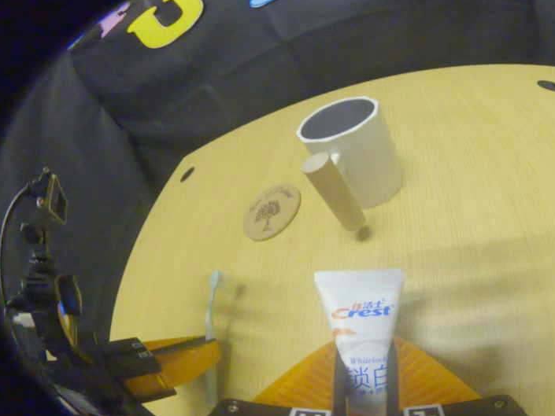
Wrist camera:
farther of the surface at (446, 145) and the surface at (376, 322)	The surface at (446, 145).
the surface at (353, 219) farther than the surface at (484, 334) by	0.091 m.
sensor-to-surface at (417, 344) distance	0.132 m.
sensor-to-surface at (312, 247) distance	0.249 m.
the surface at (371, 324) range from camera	0.107 m.
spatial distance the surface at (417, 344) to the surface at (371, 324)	0.069 m.
